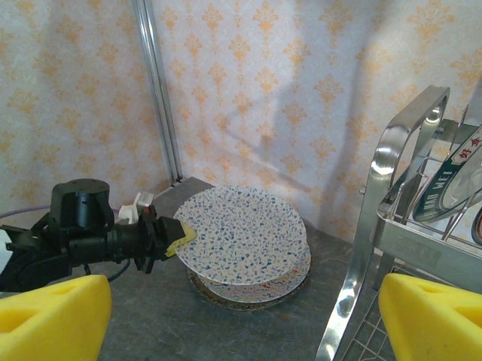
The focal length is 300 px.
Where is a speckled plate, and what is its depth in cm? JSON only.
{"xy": [250, 242], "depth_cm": 52.4}
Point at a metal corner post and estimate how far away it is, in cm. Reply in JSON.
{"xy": [144, 13], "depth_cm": 73.4}
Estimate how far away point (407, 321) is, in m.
0.079
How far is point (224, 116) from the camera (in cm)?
75.9
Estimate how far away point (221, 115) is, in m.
0.766
